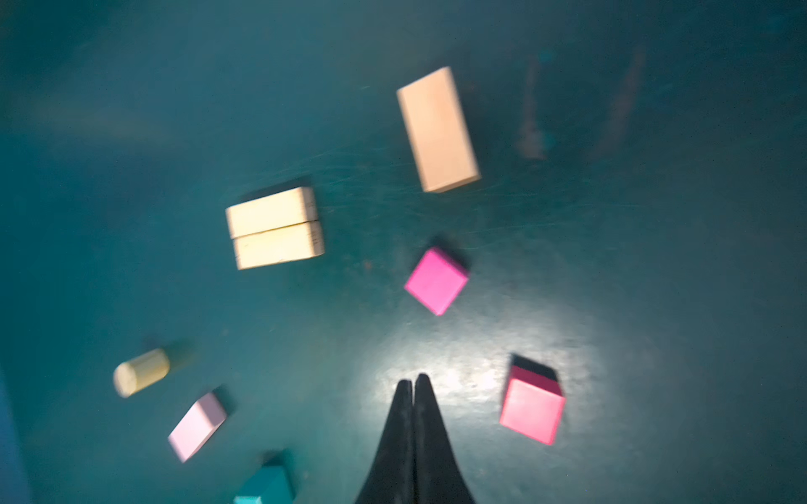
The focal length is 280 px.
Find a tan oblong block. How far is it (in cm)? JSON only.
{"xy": [144, 370], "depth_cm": 28.3}
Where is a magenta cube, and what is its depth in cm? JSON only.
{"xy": [438, 279], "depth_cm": 18.3}
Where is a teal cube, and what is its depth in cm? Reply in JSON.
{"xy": [267, 489], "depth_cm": 23.9}
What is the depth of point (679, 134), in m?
0.150
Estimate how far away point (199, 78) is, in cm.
25.8
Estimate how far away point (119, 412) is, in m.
0.336
